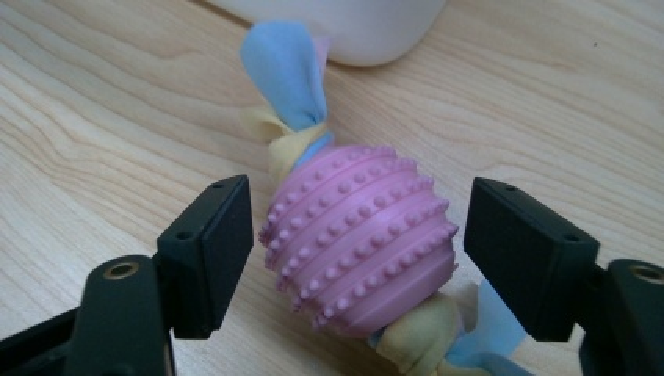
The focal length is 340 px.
Operator: closest to cam between the spot at 301,74 and the pink studded ball at 360,240?
Robot: That would be the pink studded ball at 360,240.
Operator: Who's closer to the camera, the spot at 588,86 or the spot at 584,295?
Robot: The spot at 584,295, by the look of it.
Operator: camera to the spot at 137,58 distance pls
(Unit: m)
Robot: I'd estimate 0.160m.
Operator: Say the depth of the spot at 642,130. (Unit: m)
Robot: Maybe 0.160m.
Operator: Depth to the spot at 356,274, please. (Unit: m)
Robot: Around 0.071m.
Operator: Please tell me the depth of the spot at 356,325 as seen from the camera. (Unit: m)
Robot: 0.072m.
Operator: Find the real distance, not the image one, between the spot at 584,295 and the pink studded ball at 360,240. (Unit: m)
Robot: About 0.045m, straight-line.
